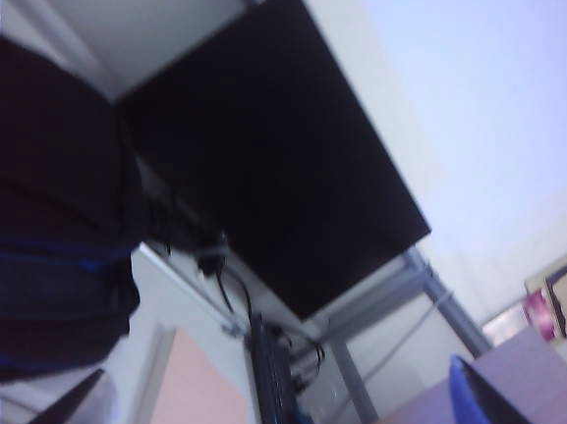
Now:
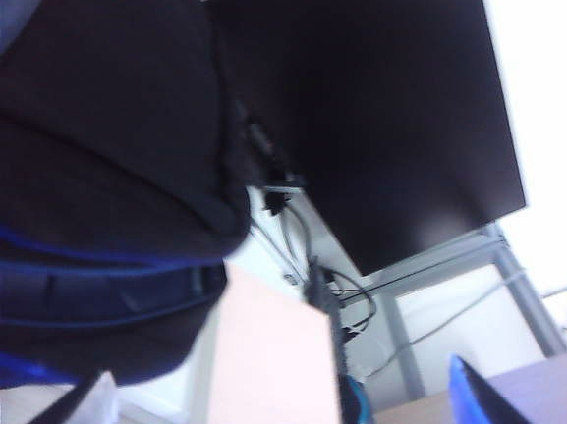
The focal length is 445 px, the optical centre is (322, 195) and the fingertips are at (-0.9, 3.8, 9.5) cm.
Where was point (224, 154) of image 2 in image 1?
[122, 194]
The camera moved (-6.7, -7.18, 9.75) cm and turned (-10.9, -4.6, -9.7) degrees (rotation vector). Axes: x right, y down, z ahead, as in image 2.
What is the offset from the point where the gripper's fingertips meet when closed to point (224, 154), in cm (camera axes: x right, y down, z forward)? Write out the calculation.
Match in image 1: (122, 194)
Lens distortion: small
With the camera's turn undone = (122, 194) rotated by (10.9, 4.6, 9.7) degrees = (169, 79)
Disparity in y = 79 - 154 = -75 px
Pixels from centre = 79 - 195 = -116 px
Depth = (focal length * move down - pixels from centre * move ahead) / disparity = (445 * (-7.18) - (-116) * 9.75) / (-75) = (-3195.1 - (-1131)) / (-75) = -2064.1 / (-75) = 27.5 cm
Right of the camera = (x - centre x) * depth / focal length = (224 - 322) * 27.5 / 445 = -6.1 cm
Down from the camera = (y - centre y) * depth / focal length = (154 - 195) * 27.5 / 445 = -2.5 cm
From the fingertips = (right, down, depth) - fingertips = (-6.1, -2.5, 27.5) - (-0.9, 3.8, 9.5) = (-5.2, -6.3, 18.0) cm
Between the fingers? no
